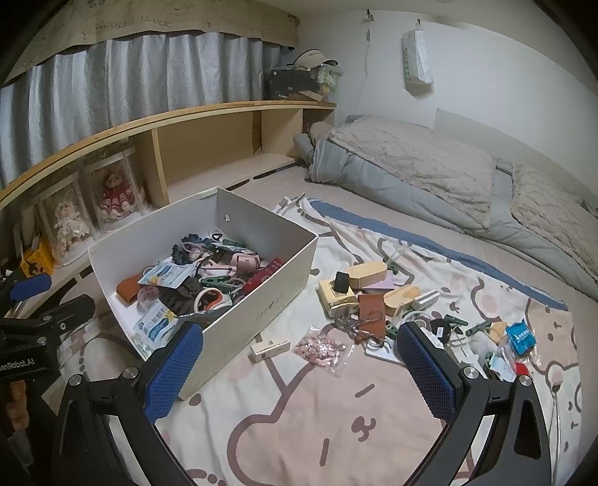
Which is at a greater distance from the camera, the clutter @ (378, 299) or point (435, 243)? point (435, 243)
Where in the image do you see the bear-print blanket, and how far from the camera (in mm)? (336, 422), 229 mm
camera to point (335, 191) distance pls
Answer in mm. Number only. 820
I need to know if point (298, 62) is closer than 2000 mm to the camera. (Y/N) Y
